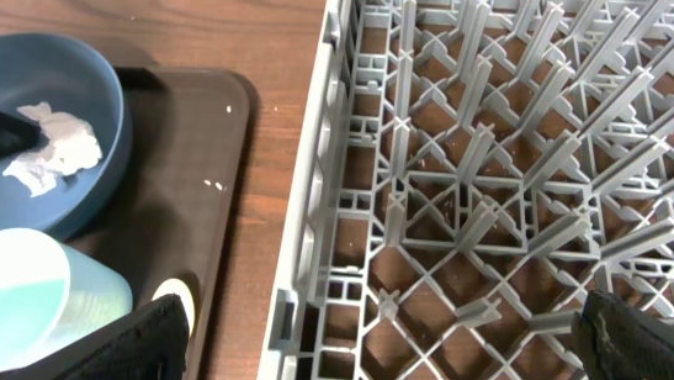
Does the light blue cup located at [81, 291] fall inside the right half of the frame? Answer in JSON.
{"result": "no"}

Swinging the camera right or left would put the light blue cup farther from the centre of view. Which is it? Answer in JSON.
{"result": "right"}

